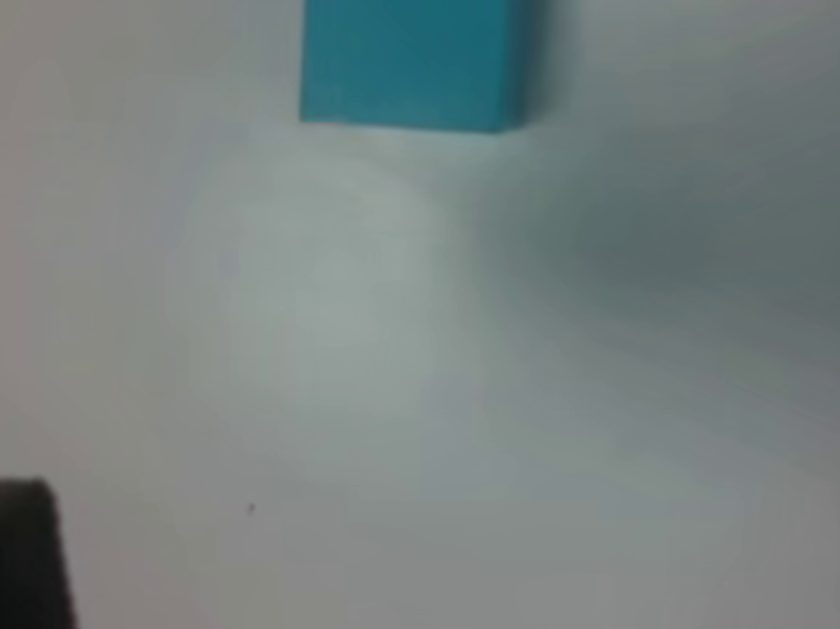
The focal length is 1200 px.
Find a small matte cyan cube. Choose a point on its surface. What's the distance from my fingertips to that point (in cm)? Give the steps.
Where the fingertips would meet: pixel (500, 517), depth ~ 12.0 cm
Small matte cyan cube: pixel (417, 18), depth ~ 22.8 cm
Ahead = object depth - fingertip depth = 22.8 - 12.0 = 10.8 cm
Right of the fingertips ~ -1.4 cm
Down from the fingertips ~ -6.8 cm
Straight-line distance = sqrt(ahead**2 + right**2 + down**2) = sqrt(10.8**2 + (-1.4)**2 + (-6.8)**2) = 12.8 cm
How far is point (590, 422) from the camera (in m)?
0.27
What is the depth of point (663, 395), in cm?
26.3
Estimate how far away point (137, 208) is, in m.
0.27
